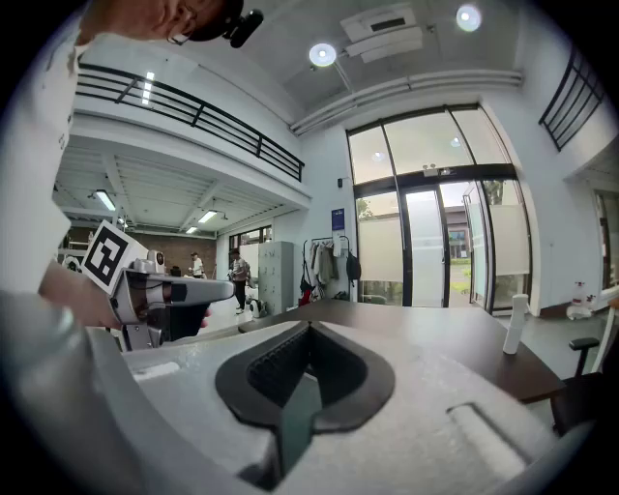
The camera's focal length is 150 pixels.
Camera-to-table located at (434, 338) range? 43 cm
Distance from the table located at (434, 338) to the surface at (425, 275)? 238 cm
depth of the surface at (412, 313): 73 cm
